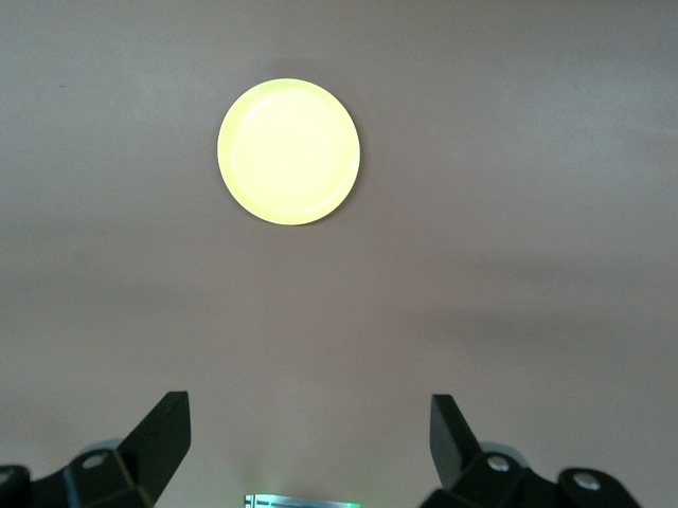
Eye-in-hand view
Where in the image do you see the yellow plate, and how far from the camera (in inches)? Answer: 288,150, 21.4 inches
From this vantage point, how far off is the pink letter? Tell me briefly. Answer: I don't see a pink letter.
